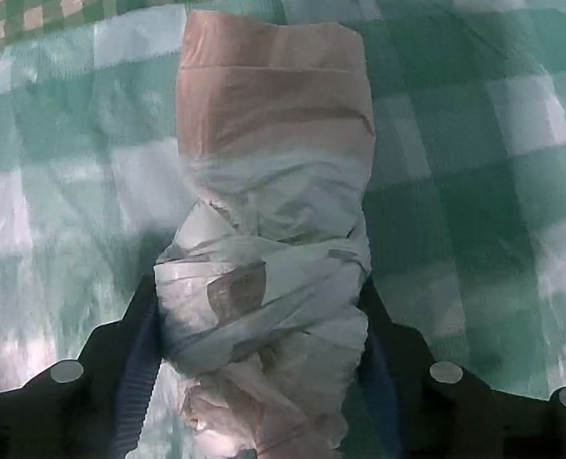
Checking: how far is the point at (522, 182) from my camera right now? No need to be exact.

154 mm

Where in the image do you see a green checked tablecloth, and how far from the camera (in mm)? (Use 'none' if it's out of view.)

(514, 130), 154 mm

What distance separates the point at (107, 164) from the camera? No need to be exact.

140 mm

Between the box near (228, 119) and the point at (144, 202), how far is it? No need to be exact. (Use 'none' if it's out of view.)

none

